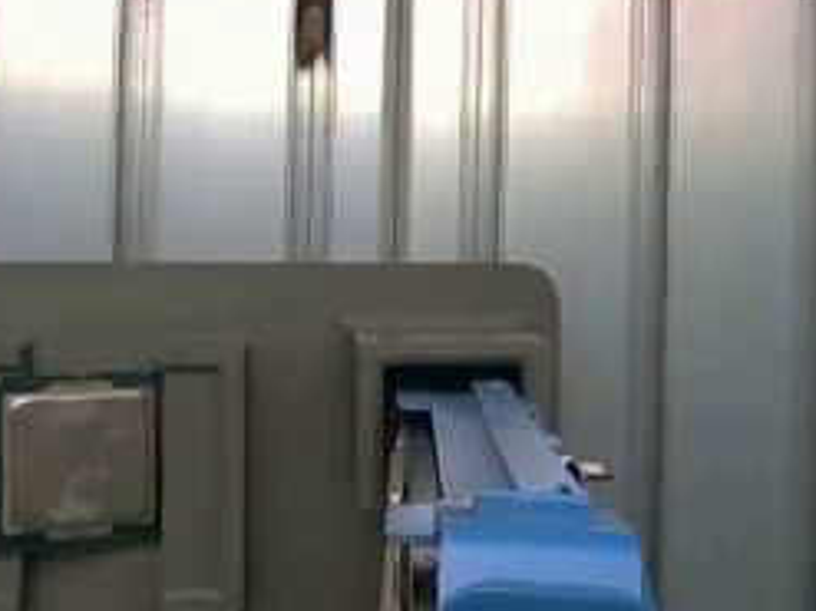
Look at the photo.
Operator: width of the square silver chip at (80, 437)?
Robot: About 1.3 in across.
